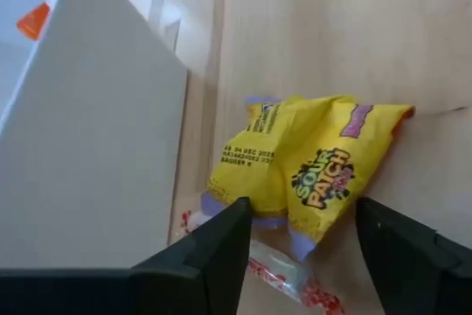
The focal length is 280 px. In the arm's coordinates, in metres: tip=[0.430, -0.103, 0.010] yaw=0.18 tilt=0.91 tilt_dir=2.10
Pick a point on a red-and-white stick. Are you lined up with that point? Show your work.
Red-and-white stick: pixel (285, 273)
Where the gripper would land if lowered vertically: (304, 209)
Offset right in the picture ≈ -0.009 m
Offset up in the picture ≈ -0.023 m
Picture right, in the arm's axes = (cos(yaw), sin(yaw)) = (cos(0.18), sin(0.18)) = (0.984, 0.179)
Picture up, in the arm's axes = (-sin(yaw), cos(yaw)) = (-0.179, 0.984)
Move = offset right · picture right + offset up · picture up = -0.009 · (0.984, 0.179) + (-0.023) · (-0.179, 0.984) = (-0.005, -0.024) m
Goal = tip + move = (0.430, -0.103) + (-0.005, -0.024) = (0.425, -0.127) m
Distance to move = √((-0.005)² + (-0.024)²) = 0.025 m
Lined up (within 0.02 m)? 0.025 ≥ 0.02, so no
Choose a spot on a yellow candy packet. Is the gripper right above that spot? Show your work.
Yellow candy packet: pixel (301, 166)
Where the gripper would land if lowered vertically: (304, 209)
Offset right in the picture ≈ 0.003 m
Offset up in the picture ≈ 0.013 m
Picture right, in the arm's axes = (cos(yaw), sin(yaw)) = (cos(0.18), sin(0.18)) = (0.984, 0.179)
Picture up, in the arm's axes = (-sin(yaw), cos(yaw)) = (-0.179, 0.984)
Move = offset right · picture right + offset up · picture up = 0.003 · (0.984, 0.179) + 0.013 · (-0.179, 0.984) = (0.001, 0.013) m
Goal = tip + move = (0.430, -0.103) + (0.001, 0.013) = (0.431, -0.090) m
Distance to move = √(0.001² + 0.013²) = 0.013 m
Lined up (within 0.02 m)? 0.013 < 0.02, so yes
